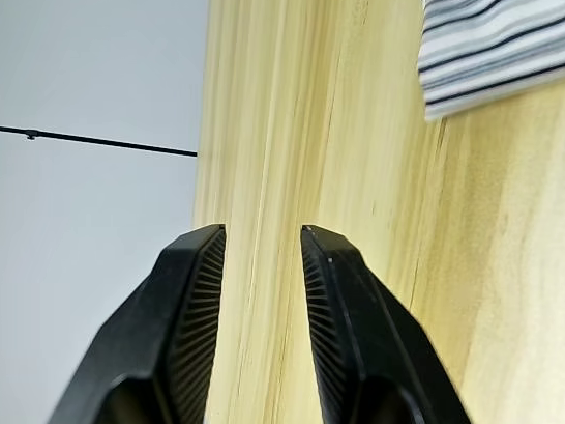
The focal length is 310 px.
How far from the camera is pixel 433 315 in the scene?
0.168m

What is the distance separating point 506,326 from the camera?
135mm

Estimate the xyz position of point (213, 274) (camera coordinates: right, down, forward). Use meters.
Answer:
(-0.018, 0.016, 0.080)

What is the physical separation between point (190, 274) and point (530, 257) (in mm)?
135

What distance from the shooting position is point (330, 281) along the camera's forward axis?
0.218 ft

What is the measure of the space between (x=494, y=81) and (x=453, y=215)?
0.209 feet

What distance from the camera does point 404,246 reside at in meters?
0.190

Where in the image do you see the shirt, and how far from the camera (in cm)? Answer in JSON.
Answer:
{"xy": [516, 23], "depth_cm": 14.0}

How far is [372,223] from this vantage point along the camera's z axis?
217 millimetres

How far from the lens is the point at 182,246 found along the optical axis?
0.075m

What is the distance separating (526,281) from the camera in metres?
0.130

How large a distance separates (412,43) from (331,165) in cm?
10.3

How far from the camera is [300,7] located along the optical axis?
336 millimetres

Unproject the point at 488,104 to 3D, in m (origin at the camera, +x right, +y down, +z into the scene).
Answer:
(0.096, -0.050, 0.149)

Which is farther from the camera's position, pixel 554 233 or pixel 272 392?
pixel 272 392

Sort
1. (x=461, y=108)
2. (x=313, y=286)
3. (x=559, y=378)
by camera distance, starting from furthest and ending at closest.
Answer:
(x=461, y=108) → (x=559, y=378) → (x=313, y=286)

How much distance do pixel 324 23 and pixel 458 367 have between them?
0.287m

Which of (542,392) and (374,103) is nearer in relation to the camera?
(542,392)
